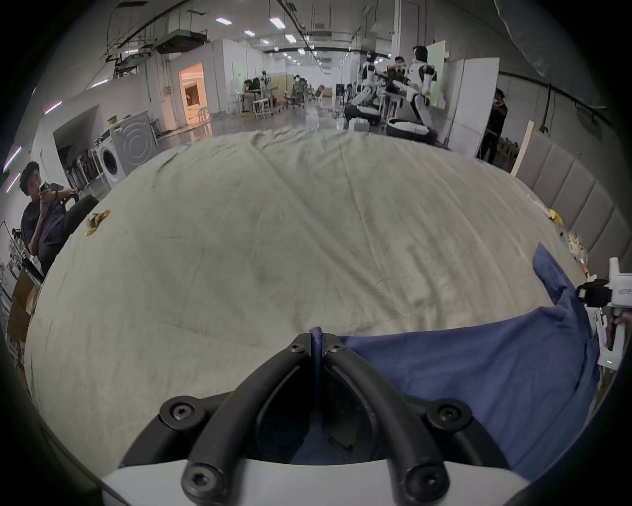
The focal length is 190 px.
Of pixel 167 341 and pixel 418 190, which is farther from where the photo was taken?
pixel 418 190

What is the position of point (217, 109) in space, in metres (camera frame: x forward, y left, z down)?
(4.397, 3.268, -4.773)

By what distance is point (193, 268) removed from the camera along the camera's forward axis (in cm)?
19.1

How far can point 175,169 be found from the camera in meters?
0.42

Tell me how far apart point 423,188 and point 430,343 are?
32.3 cm

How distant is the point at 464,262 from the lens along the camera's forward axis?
0.675 ft

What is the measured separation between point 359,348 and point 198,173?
0.49m

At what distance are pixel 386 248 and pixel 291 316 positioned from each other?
0.447 ft

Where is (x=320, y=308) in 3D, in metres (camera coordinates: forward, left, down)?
(0.166, -0.004, 0.050)

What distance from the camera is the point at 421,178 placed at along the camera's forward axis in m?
0.37

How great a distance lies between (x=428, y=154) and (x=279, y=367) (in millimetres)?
725

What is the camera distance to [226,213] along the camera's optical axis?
0.851 feet

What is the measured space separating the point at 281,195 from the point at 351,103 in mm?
3864

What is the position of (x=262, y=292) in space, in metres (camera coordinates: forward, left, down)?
(0.176, 0.052, 0.037)

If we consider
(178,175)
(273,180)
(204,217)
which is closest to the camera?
(204,217)

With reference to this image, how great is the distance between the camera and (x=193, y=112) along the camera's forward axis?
13.703 feet

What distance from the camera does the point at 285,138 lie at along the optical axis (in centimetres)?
53.5

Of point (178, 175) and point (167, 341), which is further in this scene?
point (178, 175)

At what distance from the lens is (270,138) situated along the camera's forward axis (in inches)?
21.30

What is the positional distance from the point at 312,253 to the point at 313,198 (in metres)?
0.11

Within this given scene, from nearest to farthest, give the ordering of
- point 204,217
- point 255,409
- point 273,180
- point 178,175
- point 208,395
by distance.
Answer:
1. point 255,409
2. point 208,395
3. point 204,217
4. point 273,180
5. point 178,175

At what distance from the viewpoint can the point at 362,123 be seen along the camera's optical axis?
8.160 ft
